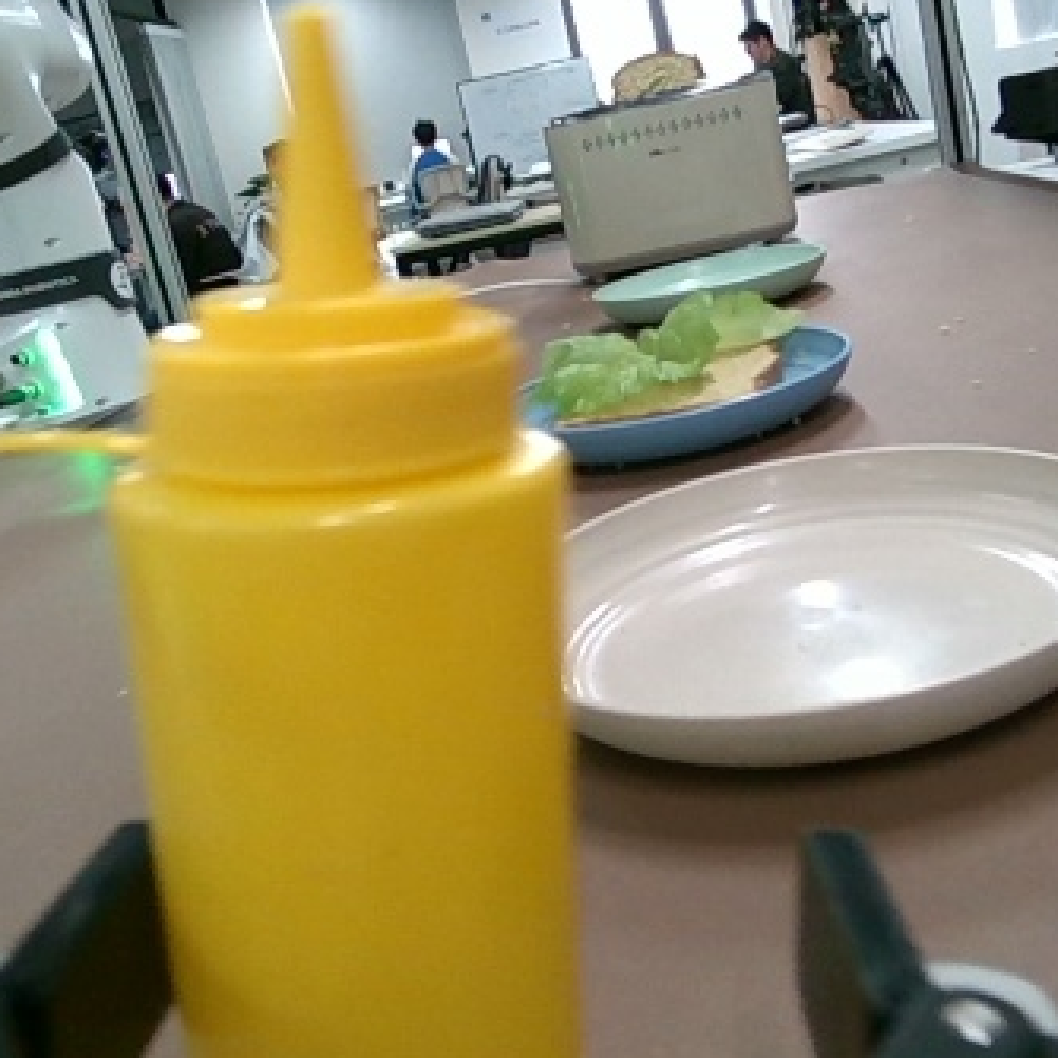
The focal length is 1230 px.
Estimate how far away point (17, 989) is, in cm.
11.5
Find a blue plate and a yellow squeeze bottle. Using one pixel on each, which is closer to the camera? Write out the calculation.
Blue plate: pixel (606, 438), depth ≈ 58.6 cm
Yellow squeeze bottle: pixel (337, 511), depth ≈ 10.1 cm
Comparison: 10.1 < 58.6
Answer: yellow squeeze bottle
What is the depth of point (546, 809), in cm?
11.5
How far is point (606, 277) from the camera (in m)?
1.337
